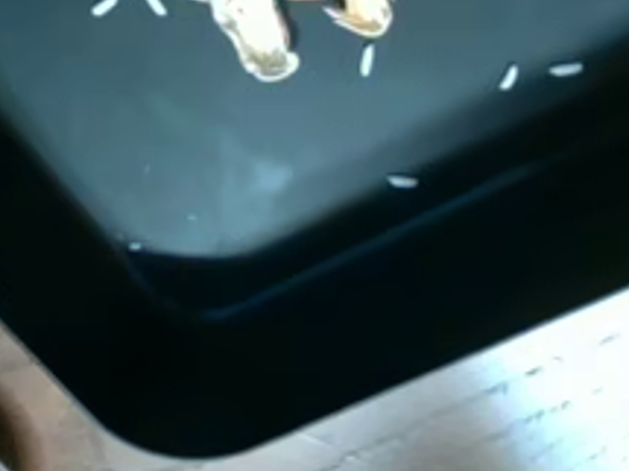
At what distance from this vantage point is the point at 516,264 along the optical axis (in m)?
0.201

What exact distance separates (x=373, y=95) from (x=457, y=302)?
0.157ft

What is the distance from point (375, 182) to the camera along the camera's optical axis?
0.218 m

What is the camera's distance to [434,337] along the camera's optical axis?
0.198m

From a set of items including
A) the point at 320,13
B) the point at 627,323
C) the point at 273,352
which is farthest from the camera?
the point at 627,323

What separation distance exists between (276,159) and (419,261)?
40mm

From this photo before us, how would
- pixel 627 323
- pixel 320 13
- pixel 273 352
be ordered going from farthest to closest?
pixel 627 323 → pixel 273 352 → pixel 320 13

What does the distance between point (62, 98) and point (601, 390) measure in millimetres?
158

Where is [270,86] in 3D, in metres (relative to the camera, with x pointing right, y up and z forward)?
(-0.010, 0.032, 0.204)

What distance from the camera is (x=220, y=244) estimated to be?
8.89 inches

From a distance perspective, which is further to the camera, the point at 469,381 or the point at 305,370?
the point at 469,381

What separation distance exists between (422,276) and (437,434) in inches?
2.75

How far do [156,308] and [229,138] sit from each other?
0.160 ft

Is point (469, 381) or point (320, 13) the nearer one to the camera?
point (320, 13)

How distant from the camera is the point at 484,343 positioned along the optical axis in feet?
0.625

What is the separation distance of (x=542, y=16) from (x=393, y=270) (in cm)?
6.4

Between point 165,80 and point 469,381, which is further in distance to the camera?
point 469,381

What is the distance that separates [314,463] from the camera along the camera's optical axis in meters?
0.270

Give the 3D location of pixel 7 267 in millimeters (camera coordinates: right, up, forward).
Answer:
(-63, -7, 193)

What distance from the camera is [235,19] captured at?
0.636ft

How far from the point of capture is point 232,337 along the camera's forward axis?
23.1 cm

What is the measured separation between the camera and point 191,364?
22.8 cm

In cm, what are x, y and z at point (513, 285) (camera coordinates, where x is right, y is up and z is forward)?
(4.1, -1.0, 19.7)
